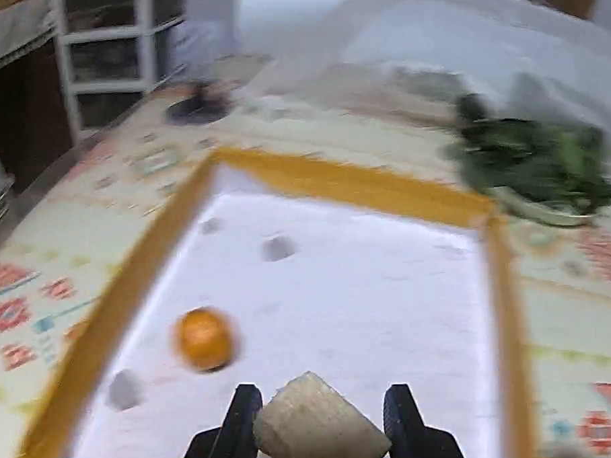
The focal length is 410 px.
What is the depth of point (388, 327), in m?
0.258
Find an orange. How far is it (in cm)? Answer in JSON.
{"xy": [201, 335], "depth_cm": 20.7}
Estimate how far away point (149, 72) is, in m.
1.156
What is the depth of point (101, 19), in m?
1.025
